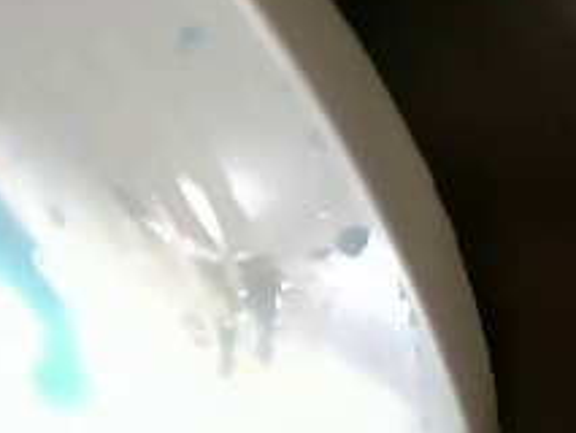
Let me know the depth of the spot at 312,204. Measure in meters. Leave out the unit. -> 0.10
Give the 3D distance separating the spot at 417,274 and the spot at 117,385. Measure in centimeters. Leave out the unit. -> 6
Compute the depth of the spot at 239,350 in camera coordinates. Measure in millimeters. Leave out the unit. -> 118
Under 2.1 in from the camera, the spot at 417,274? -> no
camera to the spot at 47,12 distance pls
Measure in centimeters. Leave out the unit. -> 11
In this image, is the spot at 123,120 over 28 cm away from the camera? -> no
